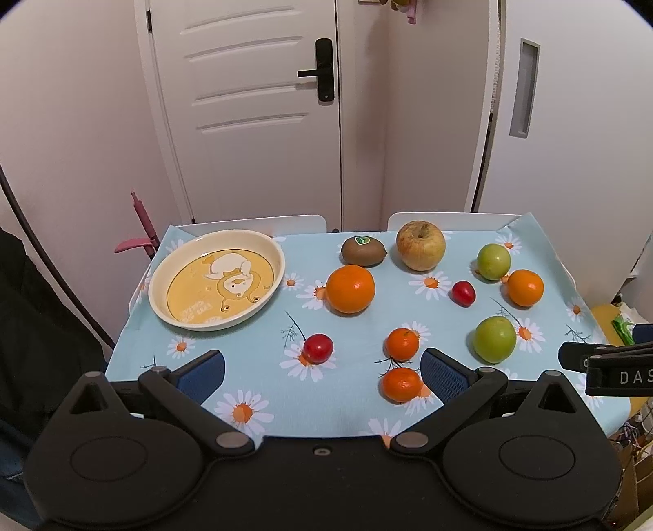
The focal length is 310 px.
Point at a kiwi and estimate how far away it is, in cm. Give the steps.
Location: (363, 251)
Edges: (341, 247), (385, 255)
Span in pixels = sqrt((385 - 341)^2 + (255 - 247)^2) = 45 px
Real span ≈ 6.6 cm
Depth = focal length * real span / span in pixels = 310 * 6.6 / 45 = 45.5 cm
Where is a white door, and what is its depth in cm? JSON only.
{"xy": [249, 110], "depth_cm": 109.9}
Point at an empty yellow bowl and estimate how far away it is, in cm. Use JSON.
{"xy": [216, 284], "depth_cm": 42.2}
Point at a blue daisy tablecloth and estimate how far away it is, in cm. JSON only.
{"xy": [351, 409], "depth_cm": 28.8}
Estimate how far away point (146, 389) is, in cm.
7.9
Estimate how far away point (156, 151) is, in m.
1.126
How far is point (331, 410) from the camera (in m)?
0.288
